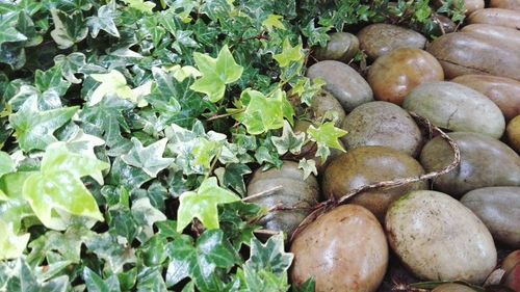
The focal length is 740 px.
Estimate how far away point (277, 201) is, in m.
0.653
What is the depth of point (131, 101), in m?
0.645
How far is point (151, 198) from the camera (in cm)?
59.8
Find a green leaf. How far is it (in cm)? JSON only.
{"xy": [62, 187], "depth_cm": 51.6}
